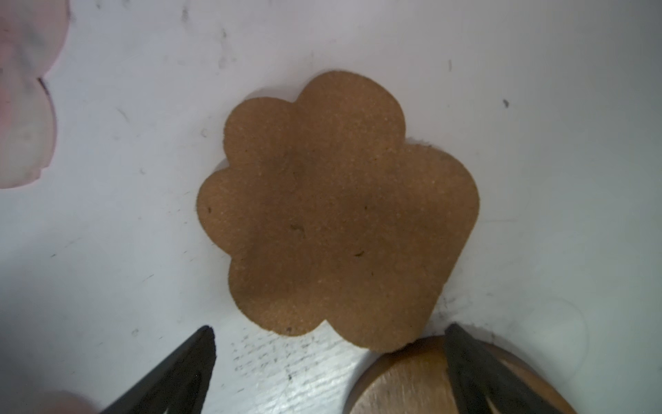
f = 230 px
Lateral shift needed to align the end effector with the scuffed brown disc coaster located at 405,384? Measure in centimetres. Reply in plain English.
Answer: Approximately 3 centimeters to the right.
up or down, tool frame, gripper line to the scuffed brown disc coaster located at 405,384, how far
Measure in centimetres. Reply in plain English.
Answer: I'd say 2 centimeters down.
